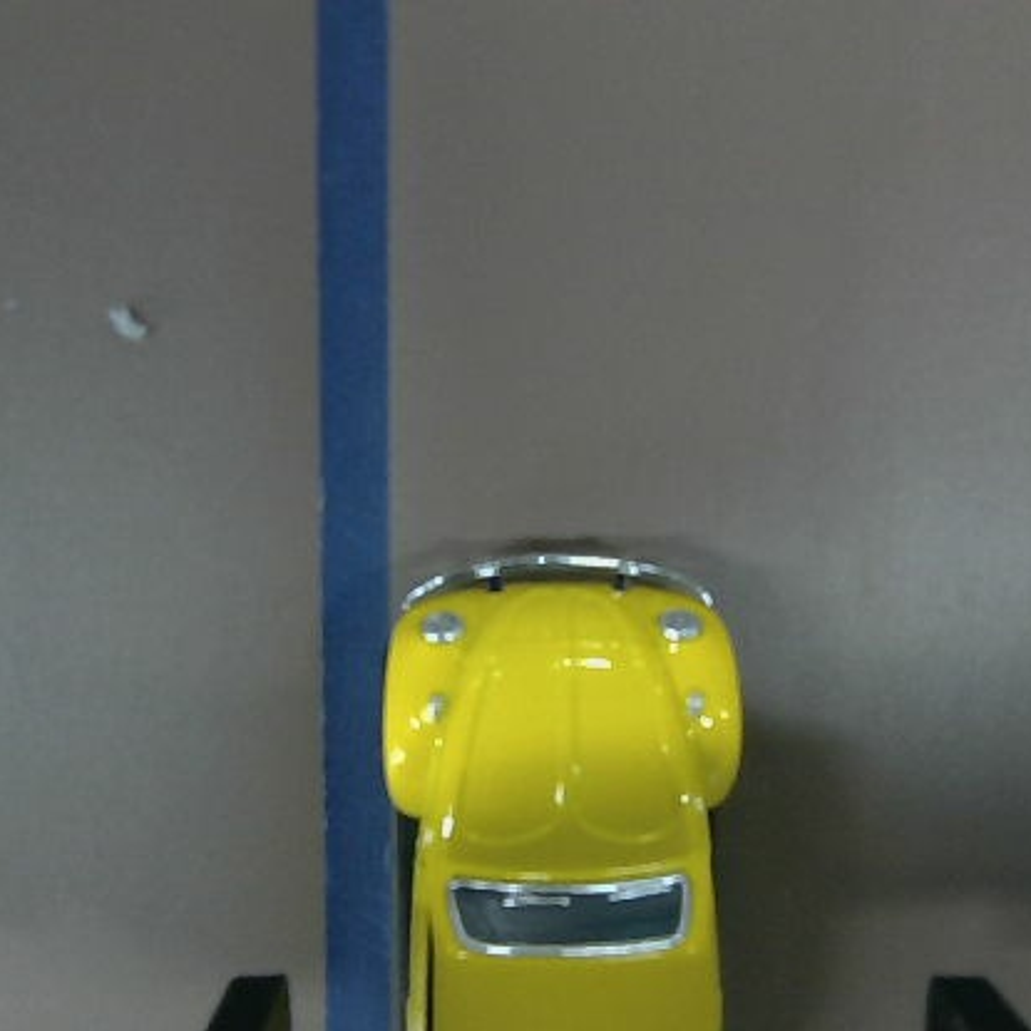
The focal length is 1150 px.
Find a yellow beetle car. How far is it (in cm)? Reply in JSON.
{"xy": [565, 731], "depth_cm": 14.4}
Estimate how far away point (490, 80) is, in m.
0.16
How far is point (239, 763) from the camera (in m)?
0.17
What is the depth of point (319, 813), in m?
0.18
